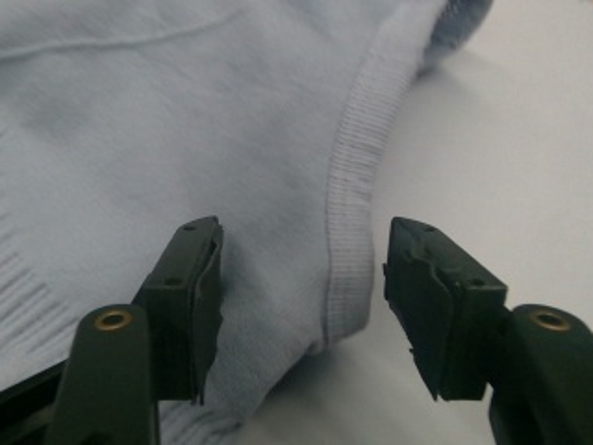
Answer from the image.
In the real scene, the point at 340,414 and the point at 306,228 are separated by 0.059 m, point to point.
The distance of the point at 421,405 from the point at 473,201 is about 0.088 m.
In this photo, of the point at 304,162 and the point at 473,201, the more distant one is the point at 473,201.
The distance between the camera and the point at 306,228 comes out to 0.103 m.
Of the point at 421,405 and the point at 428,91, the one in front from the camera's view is the point at 421,405.
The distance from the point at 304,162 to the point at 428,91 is 0.124 m.
